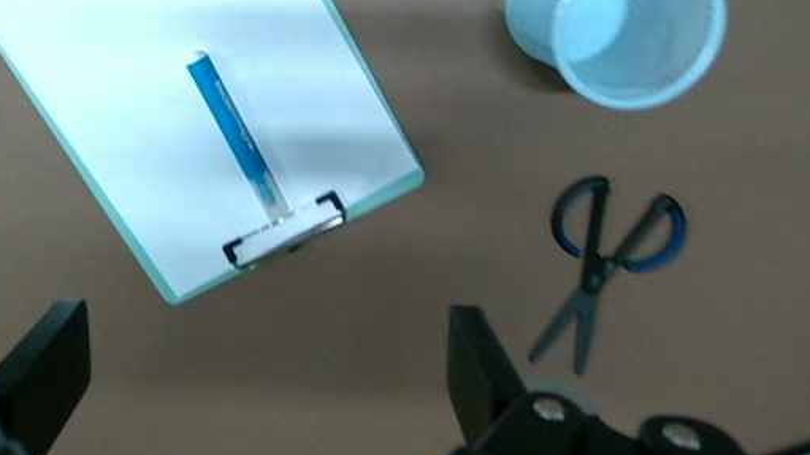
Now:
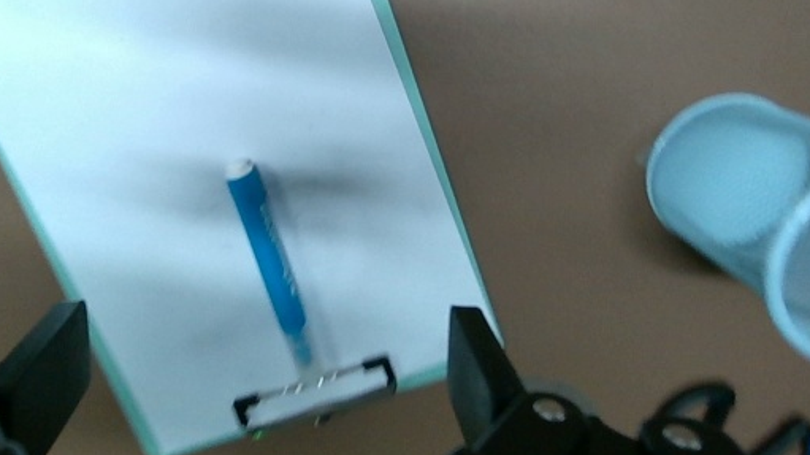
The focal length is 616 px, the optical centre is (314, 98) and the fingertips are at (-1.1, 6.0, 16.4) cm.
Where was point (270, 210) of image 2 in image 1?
[222, 84]
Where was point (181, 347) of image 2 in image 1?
[176, 208]
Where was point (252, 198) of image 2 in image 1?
[208, 78]
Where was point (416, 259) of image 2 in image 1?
[341, 109]
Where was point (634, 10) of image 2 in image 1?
out of view
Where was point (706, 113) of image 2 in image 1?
out of view
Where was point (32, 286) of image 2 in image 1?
[59, 177]
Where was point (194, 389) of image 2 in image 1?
[191, 240]
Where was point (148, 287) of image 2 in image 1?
[145, 163]
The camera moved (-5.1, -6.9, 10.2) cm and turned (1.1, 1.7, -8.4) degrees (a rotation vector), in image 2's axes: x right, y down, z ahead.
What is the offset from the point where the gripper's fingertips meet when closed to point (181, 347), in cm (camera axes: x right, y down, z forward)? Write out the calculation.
In image 1: (176, 208)
Lens distortion: small
With the camera's turn undone = (176, 208) rotated by (-1.1, -1.7, 8.4) degrees = (141, 198)
Parallax in y = 198 - 347 = -149 px
Pixels from centre = 198 - 98 = 100 px
Depth = (focal length * move down - pixels from centre * move ahead) / parallax = (616 * (-6.9) - 100 * 10.2) / (-149) = (-4250.4 - 1020) / (-149) = -5270.4 / (-149) = 35.4 cm
Right of the camera ~ -7.7 cm
Down from the camera ~ 14.5 cm
Offset = (right, down, depth) - fingertips = (-7.7, 14.5, 35.4) - (-1.1, 6.0, 16.4) = (-6.6, 8.5, 19.0) cm
If I closed now, would that point be between the fingertips? no
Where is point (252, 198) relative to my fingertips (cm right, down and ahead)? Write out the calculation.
In image 1: (208, 78)
Lens distortion: small
With the camera's turn undone = (208, 78) rotated by (-1.1, -1.7, 8.4) degrees = (192, 73)
Parallax in y = 73 - 198 = -125 px
Pixels from centre = 73 - 98 = -25 px
Depth = (focal length * move down - pixels from centre * move ahead) / parallax = (616 * (-6.9) - (-25) * 10.2) / (-125) = (-4250.4 - (-255)) / (-125) = -3995.4 / (-125) = 32.0 cm
Right of the camera = (x - centre x) * depth / focal length = (252 - 314) * 32.0 / 616 = -3.2 cm
Down from the camera = (y - centre y) * depth / focal length = (198 - 98) * 32.0 / 616 = 5.2 cm
Offset = (right, down, depth) - fingertips = (-3.2, 5.2, 32.0) - (-1.1, 6.0, 16.4) = (-2.1, -0.8, 15.6) cm
If I closed now, would that point be between the fingertips? no
